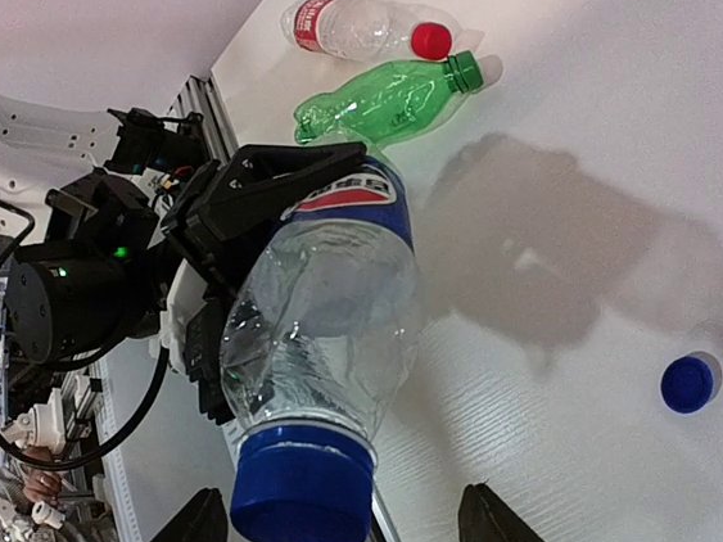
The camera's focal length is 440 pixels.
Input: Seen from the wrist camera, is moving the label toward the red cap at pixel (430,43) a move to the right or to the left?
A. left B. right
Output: B
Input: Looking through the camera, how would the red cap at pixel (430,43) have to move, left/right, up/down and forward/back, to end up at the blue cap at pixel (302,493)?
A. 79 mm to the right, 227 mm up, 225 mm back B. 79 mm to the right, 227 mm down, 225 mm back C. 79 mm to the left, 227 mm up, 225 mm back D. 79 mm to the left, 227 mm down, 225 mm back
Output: D
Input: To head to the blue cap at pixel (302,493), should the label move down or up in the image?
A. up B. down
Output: B
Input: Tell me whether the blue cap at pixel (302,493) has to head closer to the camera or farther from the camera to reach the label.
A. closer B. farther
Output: B
